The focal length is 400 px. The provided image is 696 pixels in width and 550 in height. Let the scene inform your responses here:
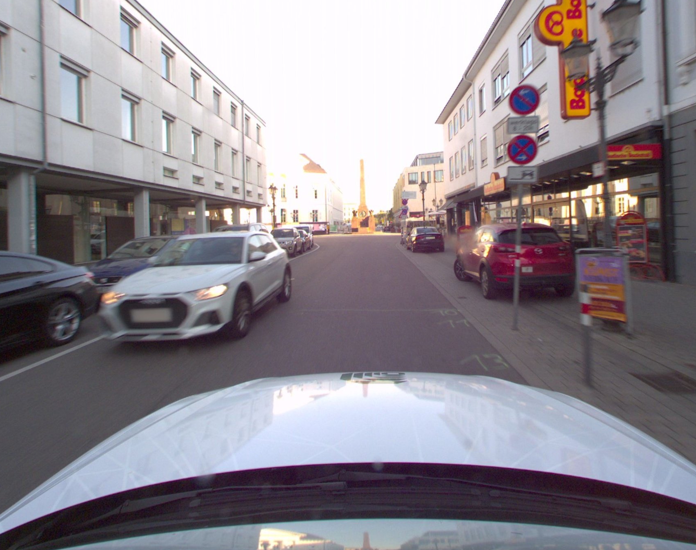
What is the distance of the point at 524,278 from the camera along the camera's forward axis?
7.36m

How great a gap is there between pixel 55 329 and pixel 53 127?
34.7ft

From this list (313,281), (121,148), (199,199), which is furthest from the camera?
(199,199)

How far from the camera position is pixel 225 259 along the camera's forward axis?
20.7 feet

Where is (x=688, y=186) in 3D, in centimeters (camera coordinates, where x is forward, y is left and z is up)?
(808, -741, 187)

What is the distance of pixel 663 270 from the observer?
29.4 ft

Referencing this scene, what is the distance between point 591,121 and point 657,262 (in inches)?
195

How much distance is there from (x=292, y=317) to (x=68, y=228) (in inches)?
625

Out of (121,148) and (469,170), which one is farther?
(469,170)

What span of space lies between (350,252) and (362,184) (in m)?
39.4

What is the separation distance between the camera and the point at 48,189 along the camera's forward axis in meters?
17.2

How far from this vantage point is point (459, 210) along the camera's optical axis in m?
32.4

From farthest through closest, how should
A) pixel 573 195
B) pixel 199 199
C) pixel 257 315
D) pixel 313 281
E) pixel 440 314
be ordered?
1. pixel 199 199
2. pixel 573 195
3. pixel 313 281
4. pixel 440 314
5. pixel 257 315

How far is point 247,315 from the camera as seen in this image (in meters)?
5.78

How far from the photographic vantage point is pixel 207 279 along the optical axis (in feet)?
18.2

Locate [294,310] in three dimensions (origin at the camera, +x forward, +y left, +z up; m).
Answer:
(7.33, 0.96, -0.61)

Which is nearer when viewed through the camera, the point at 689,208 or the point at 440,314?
the point at 440,314

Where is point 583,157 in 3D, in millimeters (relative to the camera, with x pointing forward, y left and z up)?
(9333, -5891, 2878)

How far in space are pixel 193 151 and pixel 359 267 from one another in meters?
15.2

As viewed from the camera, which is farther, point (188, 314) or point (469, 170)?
point (469, 170)

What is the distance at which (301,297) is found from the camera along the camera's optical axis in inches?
342

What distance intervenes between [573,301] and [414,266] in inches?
416

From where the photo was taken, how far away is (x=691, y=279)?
8.31 m
